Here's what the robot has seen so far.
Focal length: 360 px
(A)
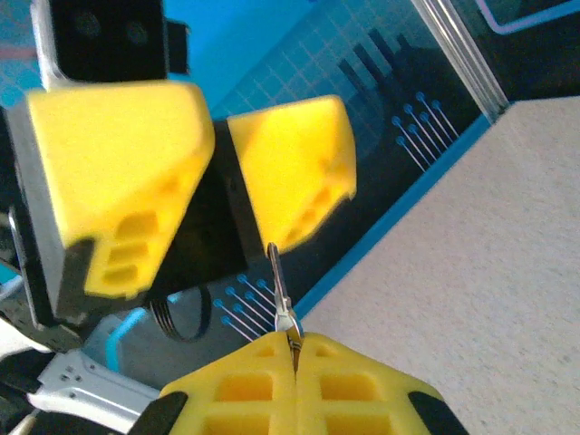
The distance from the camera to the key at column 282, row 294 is 10.3 cm.
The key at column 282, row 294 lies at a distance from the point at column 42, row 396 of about 42.7 cm.
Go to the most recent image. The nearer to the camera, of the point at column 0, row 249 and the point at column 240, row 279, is the point at column 0, row 249.
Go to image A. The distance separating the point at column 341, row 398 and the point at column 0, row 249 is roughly 21.9 cm.
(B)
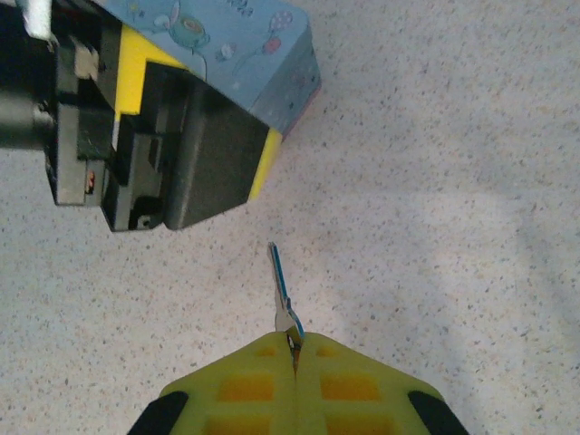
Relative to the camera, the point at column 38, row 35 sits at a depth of 12.8 cm.
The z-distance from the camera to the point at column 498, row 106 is 27.2 cm.
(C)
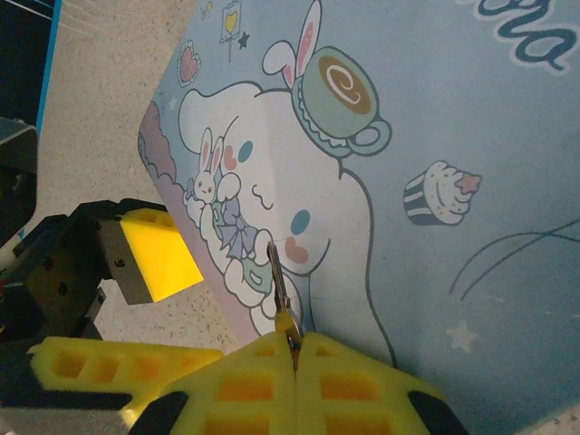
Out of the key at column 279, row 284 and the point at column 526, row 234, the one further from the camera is the key at column 279, row 284.
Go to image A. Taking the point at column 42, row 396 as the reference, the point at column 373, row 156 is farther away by 37.8 cm.
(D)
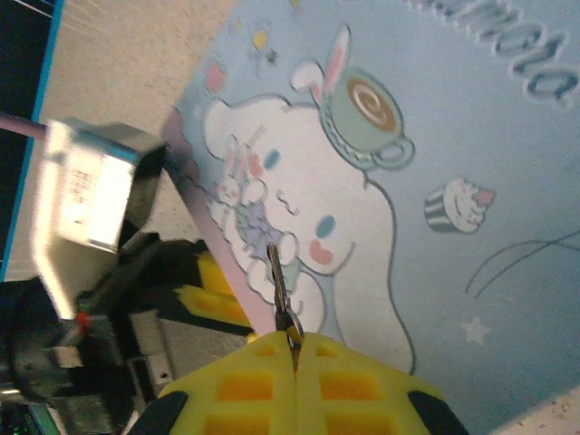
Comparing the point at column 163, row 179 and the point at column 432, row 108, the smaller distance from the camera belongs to the point at column 432, row 108.
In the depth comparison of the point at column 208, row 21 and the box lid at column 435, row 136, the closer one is the box lid at column 435, row 136.
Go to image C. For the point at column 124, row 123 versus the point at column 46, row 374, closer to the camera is the point at column 46, row 374.
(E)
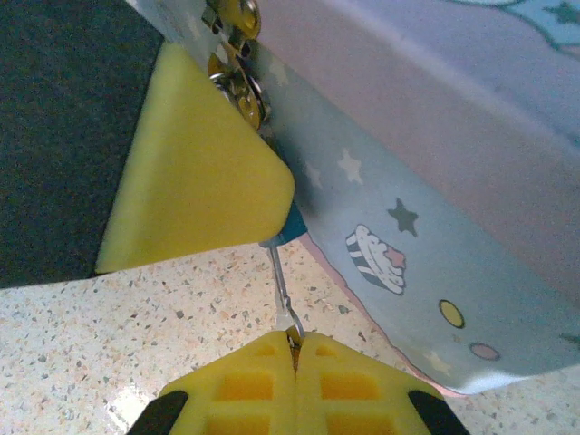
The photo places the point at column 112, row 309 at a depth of 16.4 cm.
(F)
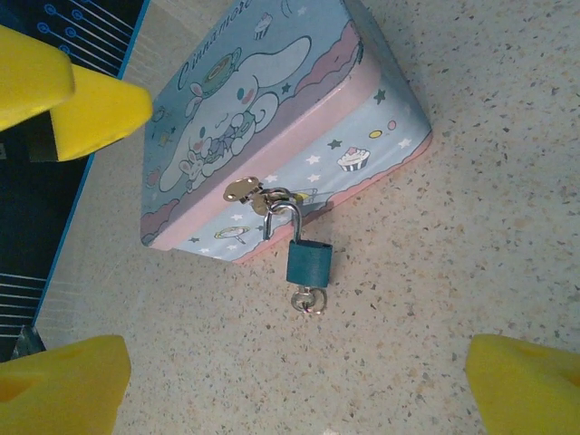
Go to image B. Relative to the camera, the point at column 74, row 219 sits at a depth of 34.7 cm.
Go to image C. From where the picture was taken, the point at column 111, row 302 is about 34.2 cm away.
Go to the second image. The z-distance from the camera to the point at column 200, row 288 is 30.0 cm.
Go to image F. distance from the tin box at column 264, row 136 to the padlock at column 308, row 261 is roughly 7.3 cm
